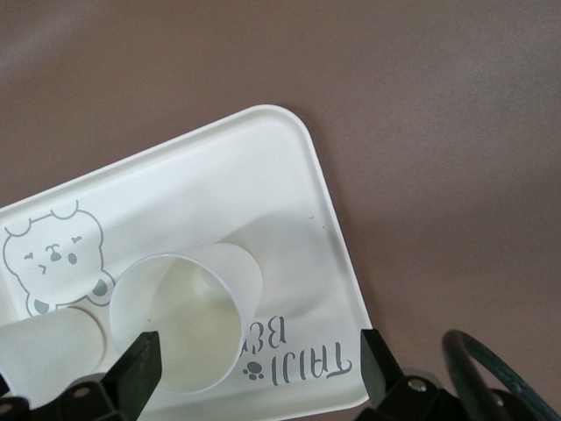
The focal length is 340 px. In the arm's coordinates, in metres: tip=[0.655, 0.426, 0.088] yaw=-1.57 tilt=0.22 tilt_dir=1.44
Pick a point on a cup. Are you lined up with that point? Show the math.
Cup: at (197, 294)
Where the gripper would land: (292, 283)
Offset right in the image ≈ -0.073 m
Offset up in the image ≈ -0.012 m
Image right, in the arm's axes = (cos(yaw), sin(yaw)) = (cos(-1.57), sin(-1.57)) = (0.001, -1.000)
Image up, in the arm's axes = (-sin(yaw), cos(yaw)) = (1.000, 0.001)
Move = offset right × image right + offset up × image up = -0.073 × (0.001, -1.000) + (-0.012) × (1.000, 0.001) = (-0.012, 0.073) m
Target = tip + move = (0.655, 0.426) + (-0.012, 0.073) = (0.643, 0.499) m
Distance to move = √((-0.012)² + 0.073²) = 0.074 m
Lined up (within 0.02 m)? 0.074 ≥ 0.02, so no
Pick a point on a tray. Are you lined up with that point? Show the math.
Tray: at (238, 180)
Where the gripper would land: (292, 283)
Offset right in the image ≈ -0.039 m
Offset up in the image ≈ 0.075 m
Image right, in the arm's axes = (cos(yaw), sin(yaw)) = (cos(-1.57), sin(-1.57)) = (0.001, -1.000)
Image up, in the arm's axes = (-sin(yaw), cos(yaw)) = (1.000, 0.001)
Move = offset right × image right + offset up × image up = -0.039 × (0.001, -1.000) + 0.075 × (1.000, 0.001) = (0.075, 0.039) m
Target = tip + move = (0.655, 0.426) + (0.075, 0.039) = (0.730, 0.465) m
Distance to move = √(0.075² + 0.039²) = 0.085 m
Lined up (within 0.02 m)? 0.085 ≥ 0.02, so no
